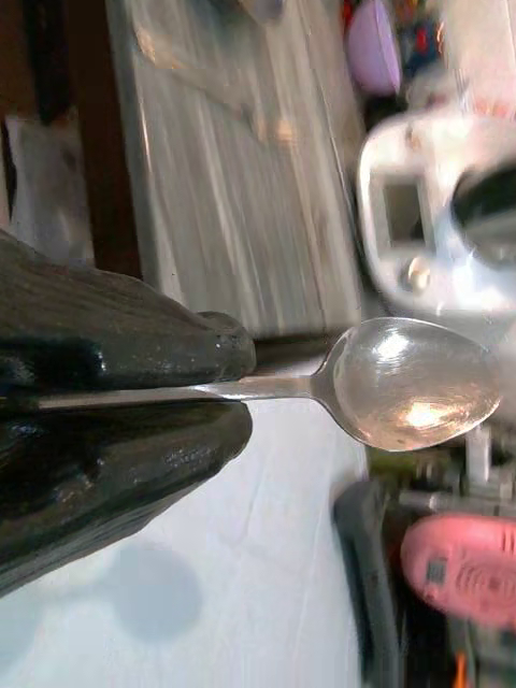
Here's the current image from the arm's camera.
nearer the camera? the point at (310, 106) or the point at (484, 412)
the point at (484, 412)
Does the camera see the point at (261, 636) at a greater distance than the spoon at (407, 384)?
yes
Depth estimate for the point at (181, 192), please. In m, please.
roughly 0.271 m
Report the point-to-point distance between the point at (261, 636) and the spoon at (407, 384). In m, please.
roughly 0.243 m
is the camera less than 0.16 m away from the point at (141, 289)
yes
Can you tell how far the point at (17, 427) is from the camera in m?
roughly 0.065 m
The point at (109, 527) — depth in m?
roughly 0.061 m
